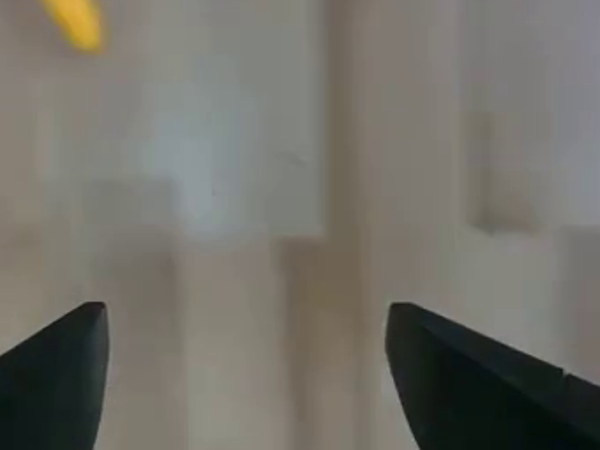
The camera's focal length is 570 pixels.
Operator: Work out how far the surface at [193, 217] is from the camera's viewpoint. I need it in centimetres. Tell me briefly.
Robot: 17.5 cm or so.
Operator: Tell me the distance from the camera to the surface at [341, 52]. I need it in centimetres. Tell me briefly.
Robot: The camera is 17.6 cm from the surface at [341, 52].
Operator: Length of the straight line joining the surface at [89, 274] and the surface at [562, 205], in centimetres? Tell me briefly.
Robot: Close to 14.5 cm.
Operator: What's the camera depth reading for the surface at [89, 274], in centimetres? Tell me briefly.
Robot: I'd say 17.3 cm.
Operator: Distance of the surface at [48, 195] from the lens, in centimetres? Tell me briefly.
Robot: About 17.1 cm from the camera.
Operator: I'd like to know the distance between the surface at [341, 52] and the surface at [193, 217]. I need it in centimetres. Tell me briefly.
Robot: 6.7 cm
Operator: What's the camera's distance to the surface at [214, 288], in centimetres? Tell me briefly.
Robot: About 17.6 cm from the camera.
Operator: is the surface at [562, 205] further away than 40 cm from cam
(Y/N)
Robot: N.
